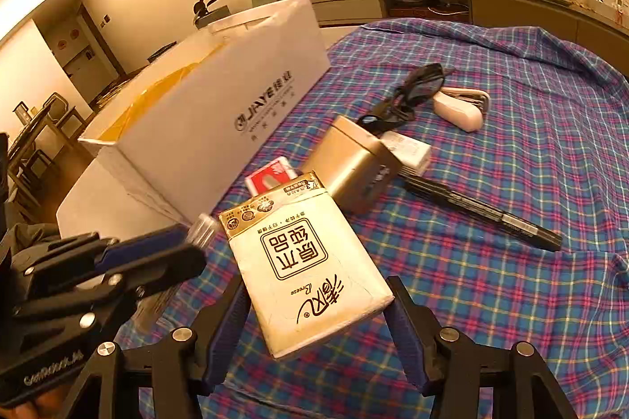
If the cream tissue pack stays put and the small white packet located at (407,150) is nudged sideways toward it, is the small white packet located at (407,150) nudged left or right? Answer: left
If the photo were cut along a vertical line running between the white stapler and the cream tissue pack, which piece would hold the cream tissue pack, the right or left one? Answer: left
If the lens is focused on the cream tissue pack, should I tell the photographer to turn the focus farther or nearer to sharpen the white stapler? Answer: farther
To drag the white stapler away from the centre of the photo, which way should it be pulled, left or right? Answer: right
Would a gripper entering from the right border of the photo reach the plaid cloth located at (539,175) sooner than one entering from the left border? Answer: yes
Were the plaid cloth located at (539,175) exchanged with an item placed at the very middle of the picture, in which direction, left or right, would the item be carried? Answer: right
